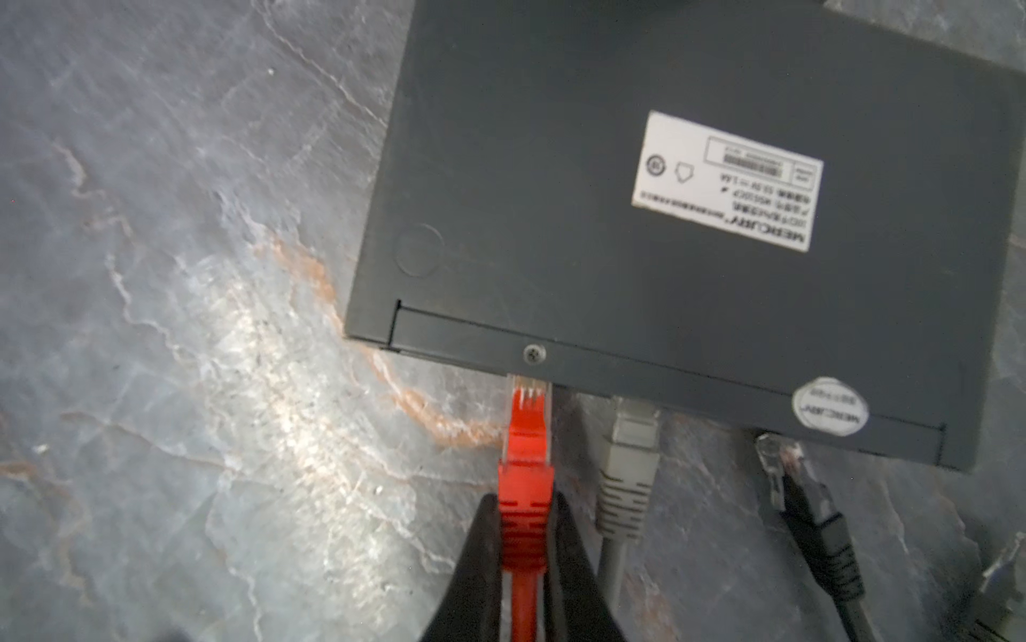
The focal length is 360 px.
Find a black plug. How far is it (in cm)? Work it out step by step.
Position in the image: (800, 482)
Edge pixels: (799, 548), (846, 522)
Apparent size = √((846 - 799)² + (548 - 522)²) = 54 px
True size ≈ 1.5 cm
Distance = focal length × true size / apparent size = 360 × 1.5 / 54 = 10.0 cm
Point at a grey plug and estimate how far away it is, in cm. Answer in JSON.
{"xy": [629, 445], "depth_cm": 9.4}
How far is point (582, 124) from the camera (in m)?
0.090
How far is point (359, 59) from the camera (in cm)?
10.5
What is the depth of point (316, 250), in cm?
10.3
